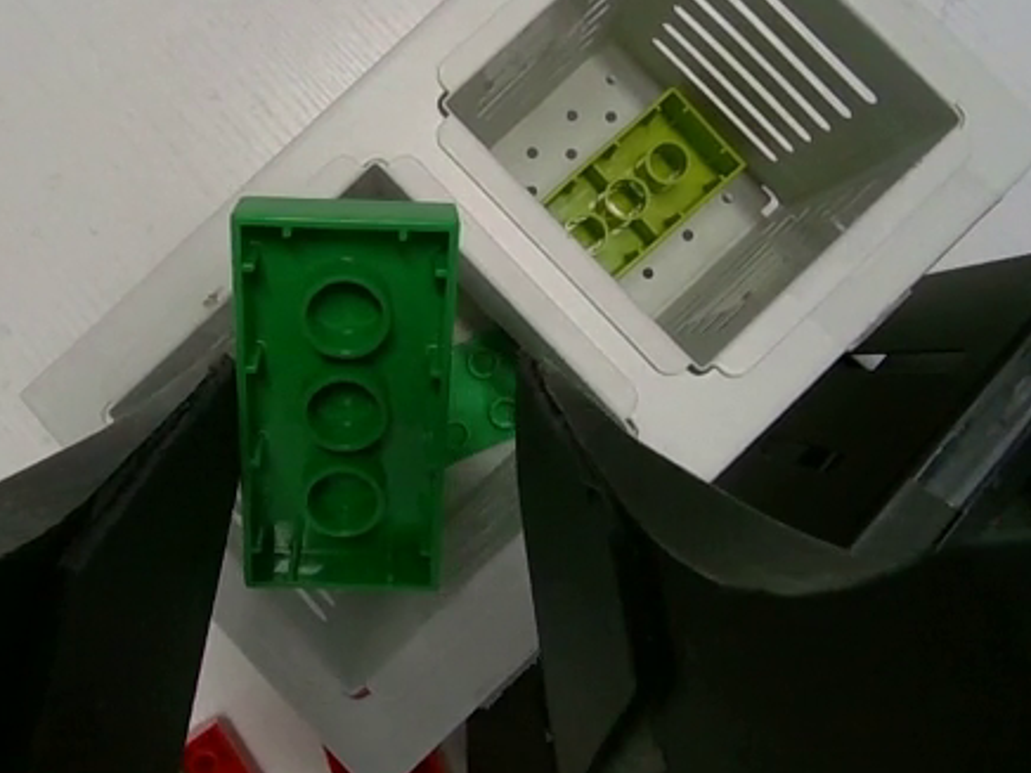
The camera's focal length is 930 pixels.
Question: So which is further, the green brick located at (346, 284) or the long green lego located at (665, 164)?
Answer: The long green lego

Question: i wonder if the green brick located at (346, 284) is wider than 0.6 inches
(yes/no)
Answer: Yes

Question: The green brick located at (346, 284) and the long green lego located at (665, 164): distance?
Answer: 6.8 inches

